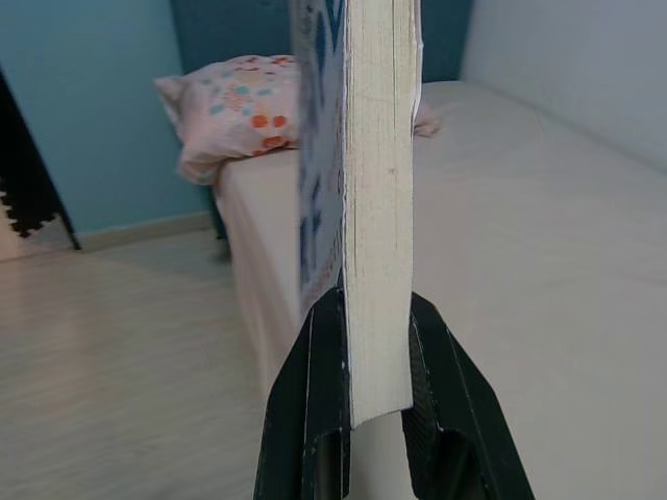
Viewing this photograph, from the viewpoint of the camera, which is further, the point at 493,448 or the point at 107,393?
the point at 107,393

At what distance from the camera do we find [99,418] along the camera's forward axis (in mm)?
906

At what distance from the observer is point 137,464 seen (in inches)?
33.02

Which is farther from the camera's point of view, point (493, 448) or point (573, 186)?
point (573, 186)

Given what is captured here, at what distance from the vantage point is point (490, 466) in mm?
63

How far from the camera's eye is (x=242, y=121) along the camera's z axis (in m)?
0.89

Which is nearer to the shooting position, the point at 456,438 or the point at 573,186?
the point at 456,438

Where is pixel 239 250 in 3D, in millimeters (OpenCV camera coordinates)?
(-186, 11, 824)

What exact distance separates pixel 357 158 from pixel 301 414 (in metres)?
0.05

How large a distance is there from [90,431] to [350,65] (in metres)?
1.04

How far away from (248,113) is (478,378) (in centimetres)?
90.2

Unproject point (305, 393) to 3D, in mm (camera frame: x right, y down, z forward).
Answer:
(-5, 25, 70)

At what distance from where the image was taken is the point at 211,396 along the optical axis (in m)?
0.95

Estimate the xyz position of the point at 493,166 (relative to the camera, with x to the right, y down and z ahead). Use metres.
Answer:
(0.329, -0.164, 0.885)

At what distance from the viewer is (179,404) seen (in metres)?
0.94

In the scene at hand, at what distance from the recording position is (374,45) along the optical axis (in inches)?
3.34

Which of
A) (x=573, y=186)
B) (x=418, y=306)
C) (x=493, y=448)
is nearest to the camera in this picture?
(x=493, y=448)

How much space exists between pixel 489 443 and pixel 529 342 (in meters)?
0.51

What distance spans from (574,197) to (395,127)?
0.85 m

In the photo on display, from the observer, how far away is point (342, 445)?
0.07 m

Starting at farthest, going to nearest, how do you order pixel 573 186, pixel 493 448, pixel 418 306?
pixel 573 186 > pixel 418 306 > pixel 493 448

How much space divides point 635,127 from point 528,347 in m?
0.69

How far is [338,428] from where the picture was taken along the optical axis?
0.213 ft
